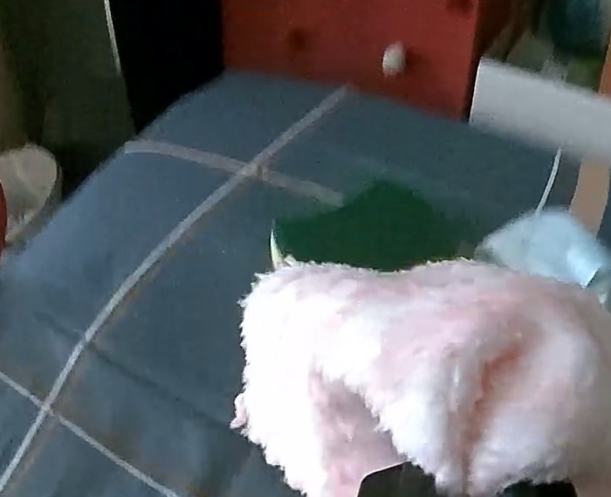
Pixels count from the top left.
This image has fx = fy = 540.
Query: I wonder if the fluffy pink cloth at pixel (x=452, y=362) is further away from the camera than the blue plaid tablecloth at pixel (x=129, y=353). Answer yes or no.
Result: no
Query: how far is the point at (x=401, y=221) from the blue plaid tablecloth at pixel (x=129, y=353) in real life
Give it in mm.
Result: 175 mm
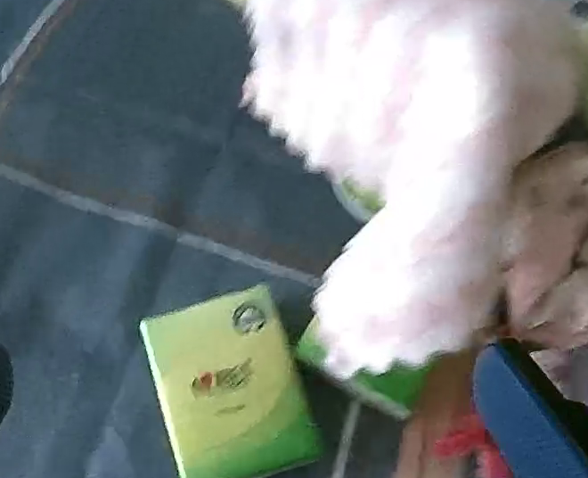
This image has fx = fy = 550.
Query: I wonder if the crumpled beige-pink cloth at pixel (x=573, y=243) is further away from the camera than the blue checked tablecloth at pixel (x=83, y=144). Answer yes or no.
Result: no
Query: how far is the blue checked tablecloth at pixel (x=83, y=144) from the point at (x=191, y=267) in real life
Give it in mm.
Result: 78 mm
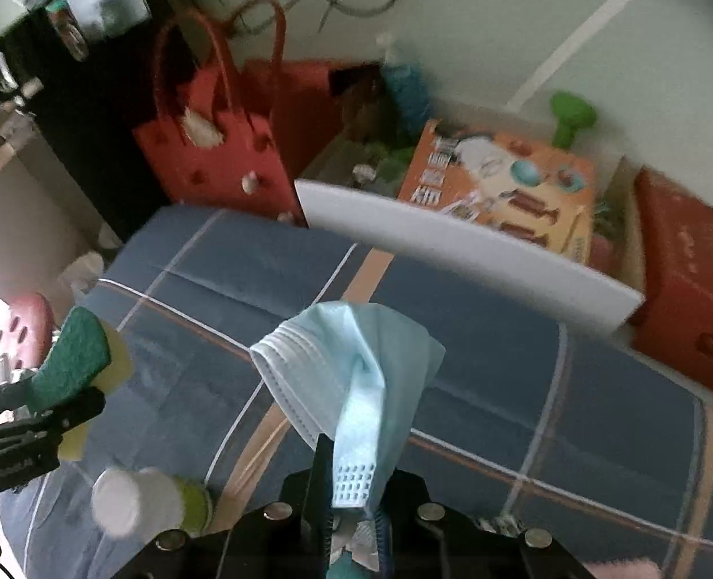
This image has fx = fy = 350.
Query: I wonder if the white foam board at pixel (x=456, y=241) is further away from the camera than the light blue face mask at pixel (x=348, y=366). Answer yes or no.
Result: yes
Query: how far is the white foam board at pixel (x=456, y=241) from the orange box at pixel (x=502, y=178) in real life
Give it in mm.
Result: 118 mm
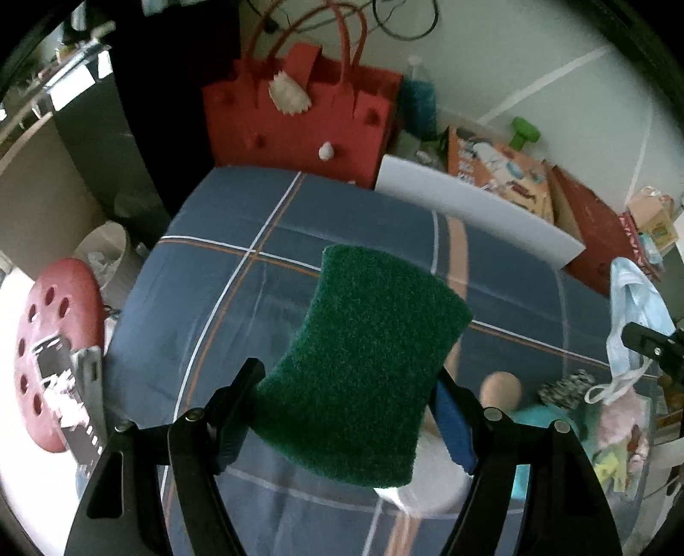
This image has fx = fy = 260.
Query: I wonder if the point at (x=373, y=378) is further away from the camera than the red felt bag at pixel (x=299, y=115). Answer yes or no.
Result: no
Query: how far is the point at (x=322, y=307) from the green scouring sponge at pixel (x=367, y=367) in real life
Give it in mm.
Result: 29 mm
